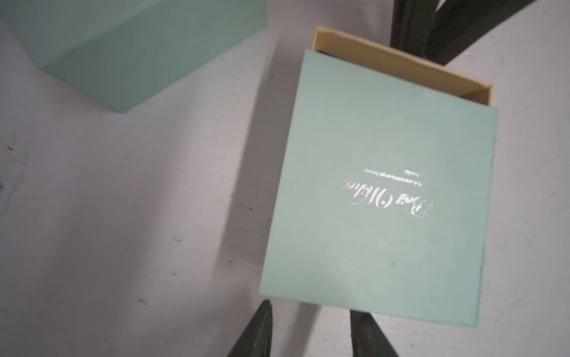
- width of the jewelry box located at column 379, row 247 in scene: 4 in
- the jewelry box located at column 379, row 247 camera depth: 3 in
